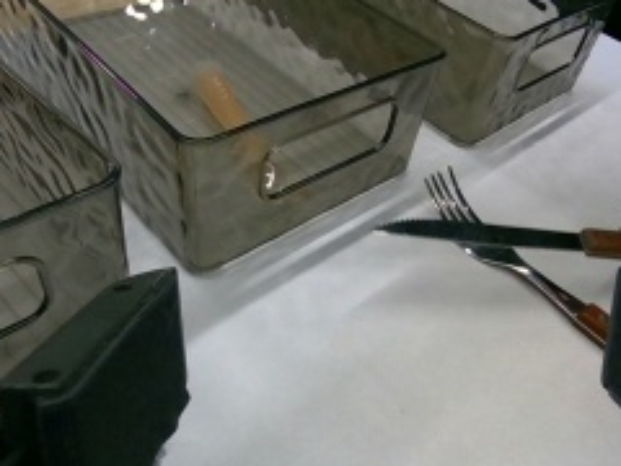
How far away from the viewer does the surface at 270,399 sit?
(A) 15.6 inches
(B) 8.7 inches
B

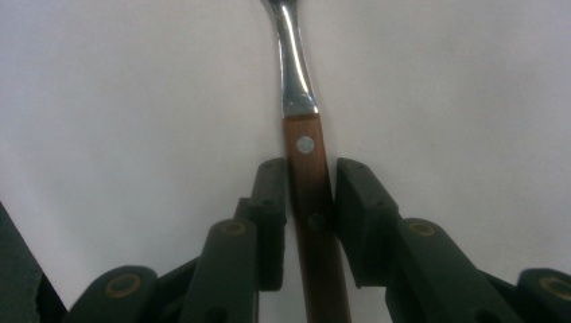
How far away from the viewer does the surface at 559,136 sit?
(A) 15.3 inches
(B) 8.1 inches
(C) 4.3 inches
C

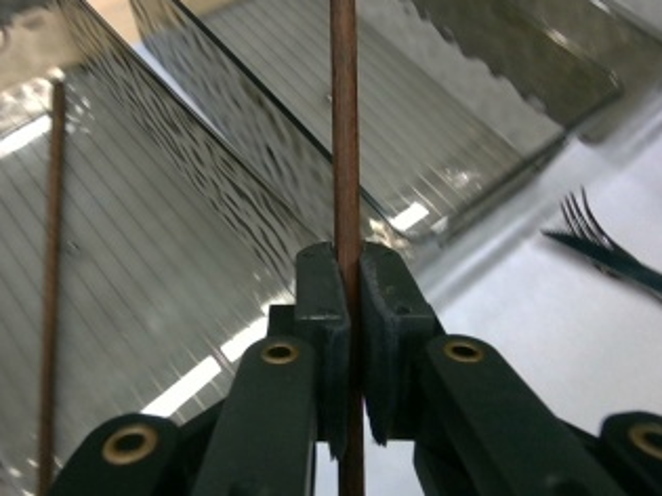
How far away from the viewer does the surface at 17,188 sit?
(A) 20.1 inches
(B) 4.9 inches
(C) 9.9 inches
C

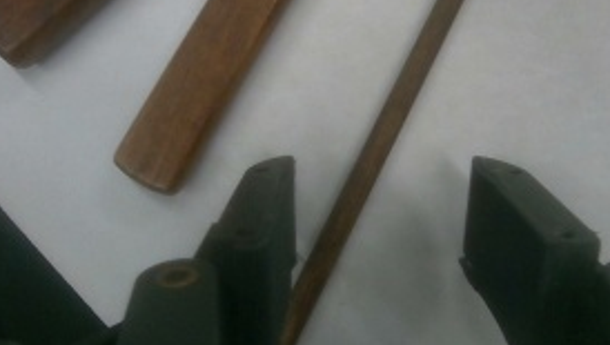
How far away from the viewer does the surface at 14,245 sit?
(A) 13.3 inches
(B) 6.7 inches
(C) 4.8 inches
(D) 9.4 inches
B

